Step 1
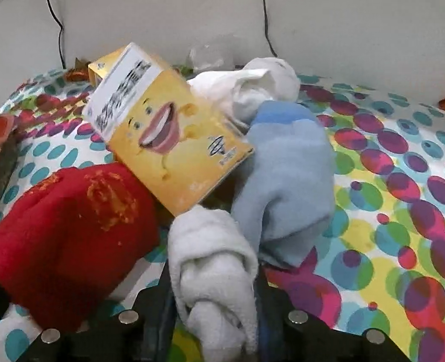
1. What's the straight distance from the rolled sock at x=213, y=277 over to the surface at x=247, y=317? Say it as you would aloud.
Two centimetres
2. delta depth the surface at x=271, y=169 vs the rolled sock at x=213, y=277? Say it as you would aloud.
Four centimetres
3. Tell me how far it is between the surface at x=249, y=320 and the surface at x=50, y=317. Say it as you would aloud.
Nine centimetres
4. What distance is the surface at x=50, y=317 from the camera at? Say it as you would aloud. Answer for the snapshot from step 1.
Nine centimetres
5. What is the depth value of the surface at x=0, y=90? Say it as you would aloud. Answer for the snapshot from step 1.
Fifty centimetres
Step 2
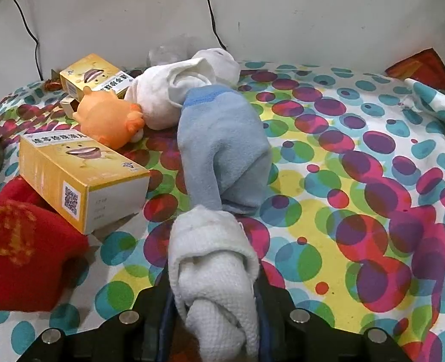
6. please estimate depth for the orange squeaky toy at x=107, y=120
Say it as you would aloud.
Nineteen centimetres
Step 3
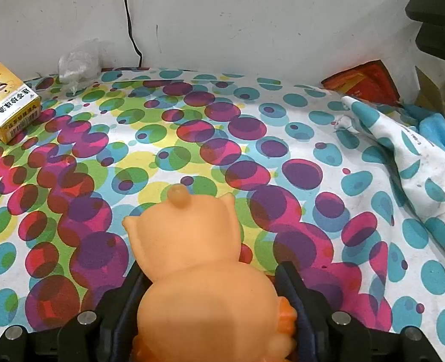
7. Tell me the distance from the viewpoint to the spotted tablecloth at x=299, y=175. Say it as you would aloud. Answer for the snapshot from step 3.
Seventeen centimetres
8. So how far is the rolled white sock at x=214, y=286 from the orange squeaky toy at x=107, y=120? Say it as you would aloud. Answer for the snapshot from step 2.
Sixteen centimetres
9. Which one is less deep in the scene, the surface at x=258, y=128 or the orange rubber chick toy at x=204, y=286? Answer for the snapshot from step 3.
The orange rubber chick toy at x=204, y=286
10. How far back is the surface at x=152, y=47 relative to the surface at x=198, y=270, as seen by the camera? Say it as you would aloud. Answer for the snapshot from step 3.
Fifteen centimetres
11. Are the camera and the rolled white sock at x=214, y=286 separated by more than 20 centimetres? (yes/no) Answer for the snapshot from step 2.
No
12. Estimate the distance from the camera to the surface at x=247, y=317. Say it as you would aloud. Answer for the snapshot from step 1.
Eight centimetres
